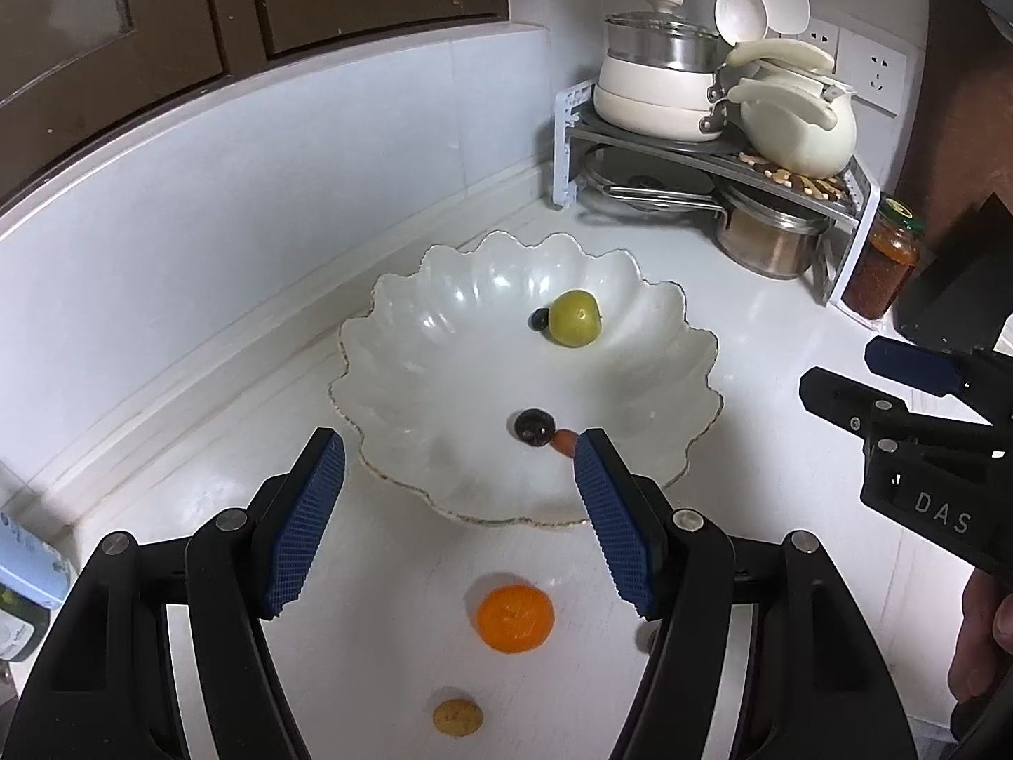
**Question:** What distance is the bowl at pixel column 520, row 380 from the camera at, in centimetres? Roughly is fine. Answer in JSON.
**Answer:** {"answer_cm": 35}

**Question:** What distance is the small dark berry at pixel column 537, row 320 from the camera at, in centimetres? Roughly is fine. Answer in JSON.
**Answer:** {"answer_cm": 39}

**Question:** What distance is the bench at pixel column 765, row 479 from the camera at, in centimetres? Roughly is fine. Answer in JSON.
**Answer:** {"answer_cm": 26}

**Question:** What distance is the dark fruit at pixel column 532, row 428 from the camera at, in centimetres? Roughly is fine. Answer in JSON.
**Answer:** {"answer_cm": 29}

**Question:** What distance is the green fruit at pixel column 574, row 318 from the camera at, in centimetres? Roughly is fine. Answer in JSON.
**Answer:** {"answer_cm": 35}

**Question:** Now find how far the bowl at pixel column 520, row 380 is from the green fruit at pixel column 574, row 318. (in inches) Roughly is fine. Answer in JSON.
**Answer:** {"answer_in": 3}

